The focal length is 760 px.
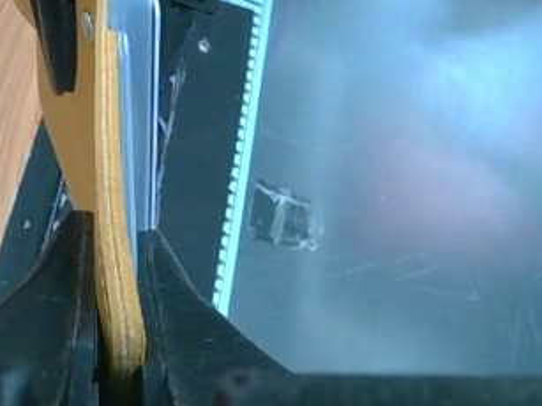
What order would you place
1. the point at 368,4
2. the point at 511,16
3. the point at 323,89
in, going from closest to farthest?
the point at 323,89 < the point at 368,4 < the point at 511,16

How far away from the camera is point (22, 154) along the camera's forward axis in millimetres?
487

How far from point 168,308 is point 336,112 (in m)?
0.54

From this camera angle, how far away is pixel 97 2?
0.13m

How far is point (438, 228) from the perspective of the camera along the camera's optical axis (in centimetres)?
64.3

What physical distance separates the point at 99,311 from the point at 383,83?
59.2 cm

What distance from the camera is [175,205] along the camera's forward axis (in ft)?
1.73

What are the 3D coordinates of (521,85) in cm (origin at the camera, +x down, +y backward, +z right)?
(-11.1, -75.8, 22.8)

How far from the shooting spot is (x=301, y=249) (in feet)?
1.87

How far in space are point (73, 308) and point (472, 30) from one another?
27.93 inches

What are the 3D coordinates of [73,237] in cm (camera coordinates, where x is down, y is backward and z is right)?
(0.6, -13.0, -3.4)

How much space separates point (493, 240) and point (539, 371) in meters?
0.10

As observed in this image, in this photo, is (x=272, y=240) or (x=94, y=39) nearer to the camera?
(x=94, y=39)

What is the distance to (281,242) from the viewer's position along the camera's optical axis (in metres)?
0.56

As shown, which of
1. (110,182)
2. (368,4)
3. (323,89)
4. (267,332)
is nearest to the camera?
(110,182)

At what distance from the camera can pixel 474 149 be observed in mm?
696

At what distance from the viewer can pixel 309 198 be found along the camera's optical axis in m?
0.59

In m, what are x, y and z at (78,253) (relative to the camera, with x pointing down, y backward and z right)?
(0.008, -0.122, -0.032)

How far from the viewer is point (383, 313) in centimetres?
58.7

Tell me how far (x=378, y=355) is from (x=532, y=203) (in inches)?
8.92

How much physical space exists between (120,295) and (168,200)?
0.43 meters

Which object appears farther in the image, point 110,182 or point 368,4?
point 368,4

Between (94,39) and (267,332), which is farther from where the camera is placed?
(267,332)
